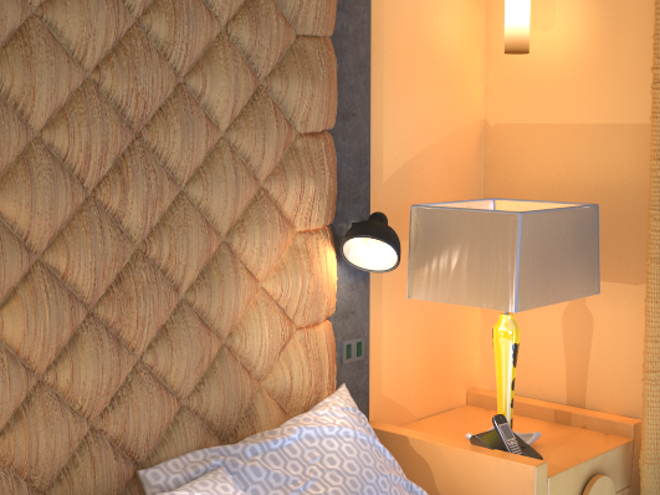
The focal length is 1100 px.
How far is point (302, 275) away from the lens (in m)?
3.31

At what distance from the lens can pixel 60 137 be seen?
268cm

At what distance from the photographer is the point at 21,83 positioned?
259cm

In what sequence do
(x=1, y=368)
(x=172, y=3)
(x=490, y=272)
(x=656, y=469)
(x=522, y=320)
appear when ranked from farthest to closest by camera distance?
1. (x=522, y=320)
2. (x=656, y=469)
3. (x=490, y=272)
4. (x=172, y=3)
5. (x=1, y=368)

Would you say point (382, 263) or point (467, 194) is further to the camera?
point (467, 194)

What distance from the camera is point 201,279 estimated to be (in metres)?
3.06

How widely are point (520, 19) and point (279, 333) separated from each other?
4.48 ft

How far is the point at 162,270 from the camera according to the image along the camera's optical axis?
2966 millimetres

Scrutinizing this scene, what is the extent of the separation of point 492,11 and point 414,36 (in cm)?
43

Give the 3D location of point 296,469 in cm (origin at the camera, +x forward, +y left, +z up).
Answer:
(308, 9, -61)

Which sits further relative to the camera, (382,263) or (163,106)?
(382,263)

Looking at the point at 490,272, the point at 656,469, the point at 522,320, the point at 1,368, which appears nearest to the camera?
the point at 1,368

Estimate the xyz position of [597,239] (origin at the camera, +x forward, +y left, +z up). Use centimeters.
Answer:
(355, -87, 3)

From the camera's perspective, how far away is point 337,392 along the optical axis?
3418 millimetres

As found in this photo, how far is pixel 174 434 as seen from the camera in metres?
3.02

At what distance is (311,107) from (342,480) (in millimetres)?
1085

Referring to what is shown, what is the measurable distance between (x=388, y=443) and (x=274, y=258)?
0.80m

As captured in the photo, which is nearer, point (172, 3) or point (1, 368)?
point (1, 368)

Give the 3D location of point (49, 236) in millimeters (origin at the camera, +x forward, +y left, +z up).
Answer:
(2687, 673, 27)

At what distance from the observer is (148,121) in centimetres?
289

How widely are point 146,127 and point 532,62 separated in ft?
5.36

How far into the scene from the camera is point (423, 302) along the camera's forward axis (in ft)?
12.8

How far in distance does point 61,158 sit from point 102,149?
103mm
